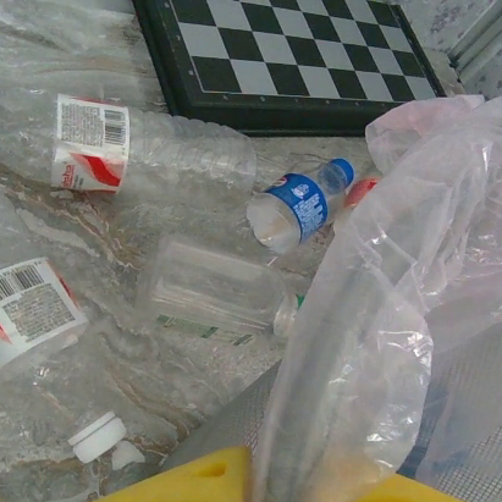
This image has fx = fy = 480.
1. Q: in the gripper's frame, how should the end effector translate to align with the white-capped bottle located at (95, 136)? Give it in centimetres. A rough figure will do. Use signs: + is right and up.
-12, +3
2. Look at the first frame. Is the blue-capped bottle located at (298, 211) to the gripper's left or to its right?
right
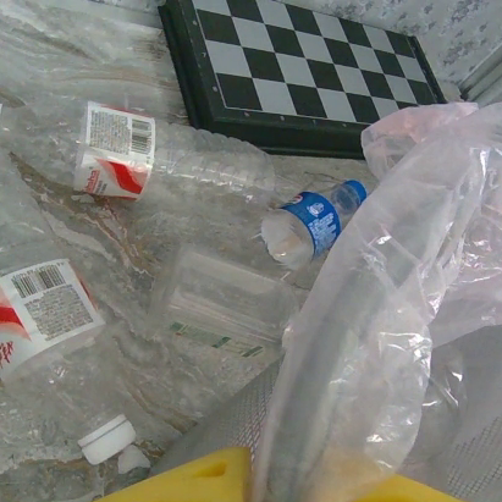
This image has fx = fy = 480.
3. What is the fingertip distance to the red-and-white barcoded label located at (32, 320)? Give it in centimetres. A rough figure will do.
22
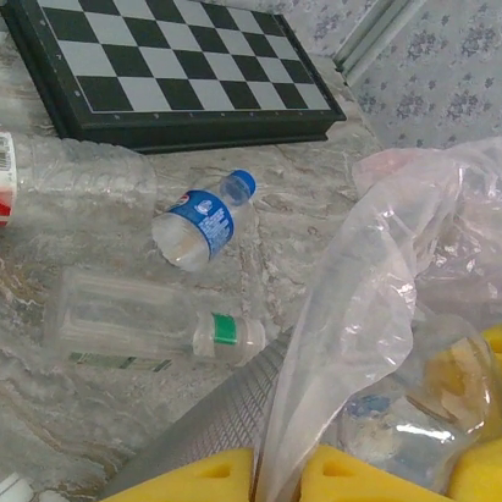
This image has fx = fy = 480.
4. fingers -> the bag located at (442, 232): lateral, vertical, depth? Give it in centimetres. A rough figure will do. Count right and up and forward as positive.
+6, +2, +8
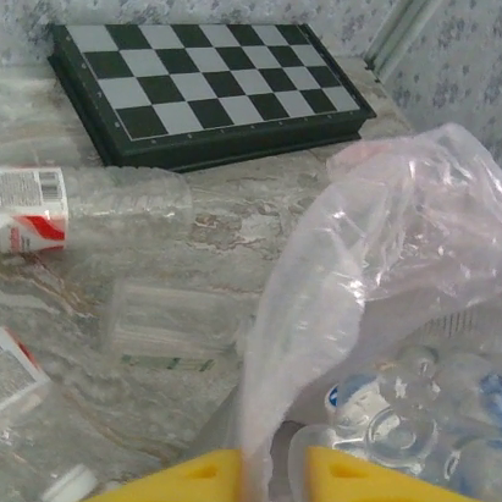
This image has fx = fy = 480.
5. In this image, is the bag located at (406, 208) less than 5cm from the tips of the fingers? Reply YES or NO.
NO
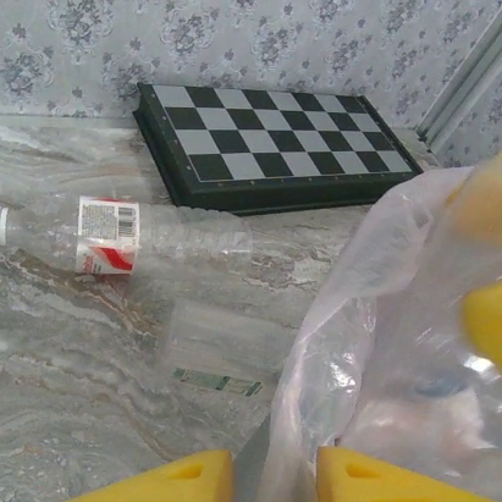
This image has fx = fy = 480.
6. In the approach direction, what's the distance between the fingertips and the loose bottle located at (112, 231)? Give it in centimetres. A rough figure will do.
31
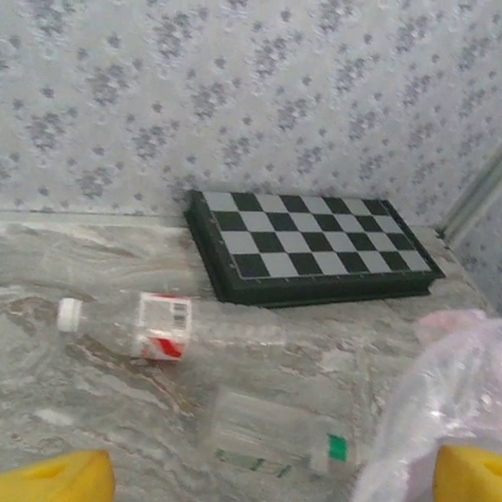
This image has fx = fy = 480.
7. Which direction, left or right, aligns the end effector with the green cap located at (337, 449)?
right
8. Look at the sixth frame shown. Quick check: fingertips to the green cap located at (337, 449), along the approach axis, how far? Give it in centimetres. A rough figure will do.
27
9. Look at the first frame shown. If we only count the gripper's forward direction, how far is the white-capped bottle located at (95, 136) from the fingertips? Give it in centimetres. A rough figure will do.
28
